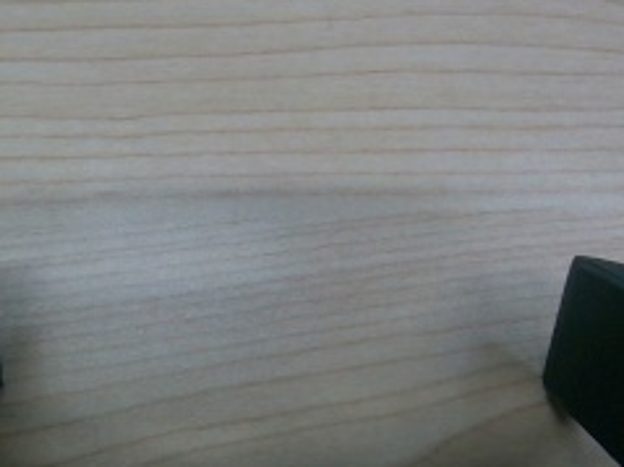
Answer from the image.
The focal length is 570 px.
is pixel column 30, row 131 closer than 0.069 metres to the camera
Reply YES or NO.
NO

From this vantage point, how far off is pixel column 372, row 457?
0.10 metres.

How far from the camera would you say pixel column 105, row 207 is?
The camera is 0.11 metres from pixel column 105, row 207.

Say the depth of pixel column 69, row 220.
Roughly 0.11 metres.

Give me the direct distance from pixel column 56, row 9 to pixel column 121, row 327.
approx 0.08 metres

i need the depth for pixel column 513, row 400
I'd estimate 0.11 metres.

